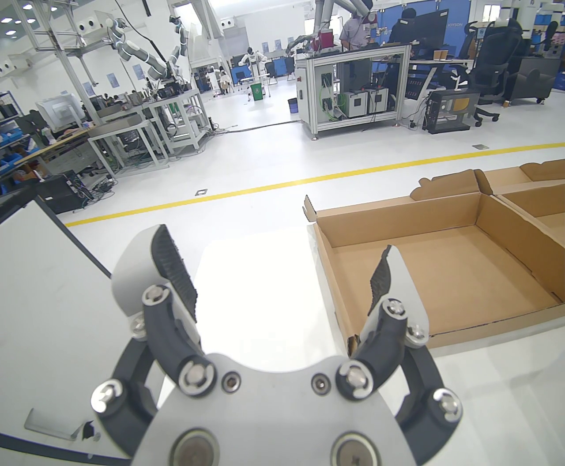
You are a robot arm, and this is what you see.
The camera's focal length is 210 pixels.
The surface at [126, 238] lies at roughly 189 centimeters from the camera.
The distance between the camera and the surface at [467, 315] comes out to 27 centimeters.
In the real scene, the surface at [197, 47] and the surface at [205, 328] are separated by 729 centimeters, point to point.
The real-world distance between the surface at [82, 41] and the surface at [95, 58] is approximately 58 centimeters.
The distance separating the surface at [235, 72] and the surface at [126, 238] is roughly 638 centimeters.
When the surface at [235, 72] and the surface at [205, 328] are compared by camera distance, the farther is the surface at [235, 72].
